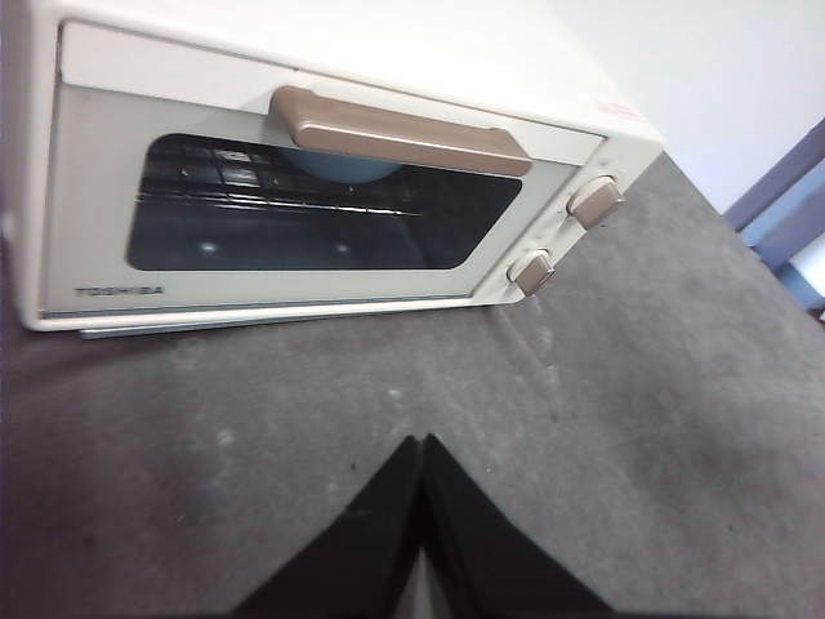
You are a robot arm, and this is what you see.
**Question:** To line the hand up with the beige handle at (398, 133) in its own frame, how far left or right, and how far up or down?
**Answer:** Left: 11 millimeters, up: 54 millimeters.

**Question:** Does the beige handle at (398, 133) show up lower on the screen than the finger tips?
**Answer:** No.

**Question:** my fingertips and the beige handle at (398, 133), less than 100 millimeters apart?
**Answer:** No.

